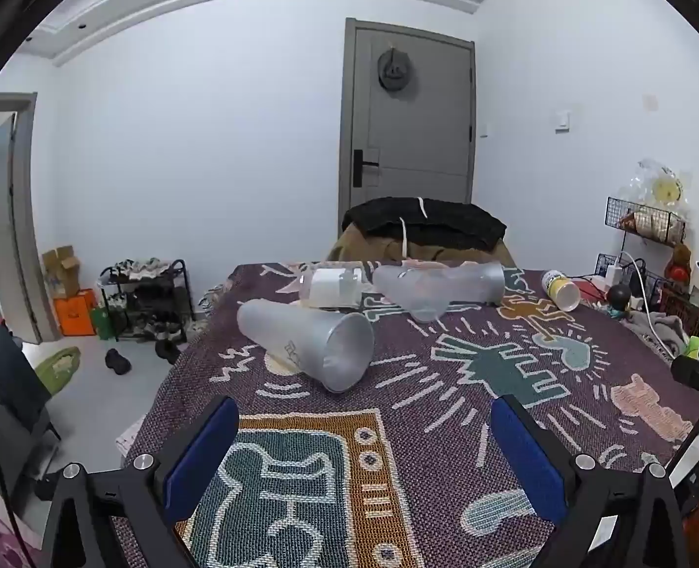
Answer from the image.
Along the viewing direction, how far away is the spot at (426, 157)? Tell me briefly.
Approximately 5.8 feet.
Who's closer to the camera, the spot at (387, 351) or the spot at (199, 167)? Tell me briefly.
The spot at (387, 351) is in front.
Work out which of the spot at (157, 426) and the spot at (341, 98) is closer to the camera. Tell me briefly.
The spot at (157, 426) is closest.
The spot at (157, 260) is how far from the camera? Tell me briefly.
5.4 feet from the camera.
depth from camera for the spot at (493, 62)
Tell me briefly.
The camera is 4.4 feet from the spot at (493, 62).
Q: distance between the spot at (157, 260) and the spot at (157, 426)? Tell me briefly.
Close to 5.9 feet.
